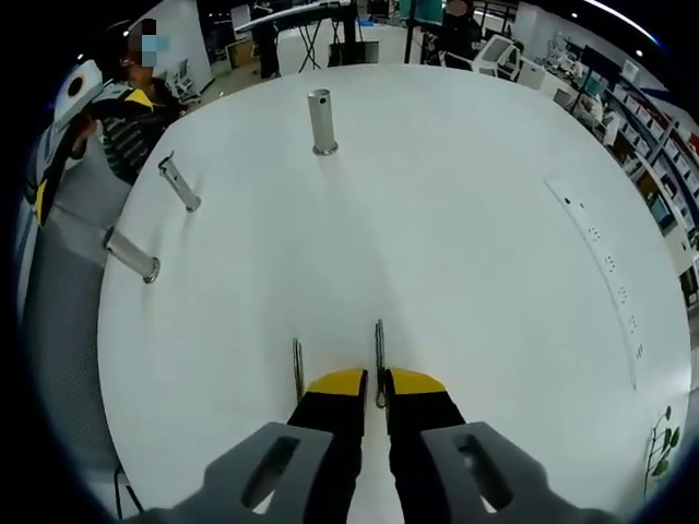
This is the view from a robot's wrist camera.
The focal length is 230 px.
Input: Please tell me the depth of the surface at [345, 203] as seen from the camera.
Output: 17.6 cm.
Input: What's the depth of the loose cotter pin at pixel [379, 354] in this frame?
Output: 12.6 cm.
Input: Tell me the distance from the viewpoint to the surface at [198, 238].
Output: 16.2 cm.
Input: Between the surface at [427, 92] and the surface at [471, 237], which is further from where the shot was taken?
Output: The surface at [427, 92].
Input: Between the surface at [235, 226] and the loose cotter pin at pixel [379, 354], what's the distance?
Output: 14.7 cm.
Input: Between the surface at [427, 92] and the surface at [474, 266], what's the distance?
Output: 32.9 cm.
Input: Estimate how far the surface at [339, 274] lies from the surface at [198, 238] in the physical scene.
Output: 13.2 cm.
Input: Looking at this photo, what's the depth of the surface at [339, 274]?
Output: 14.9 cm.
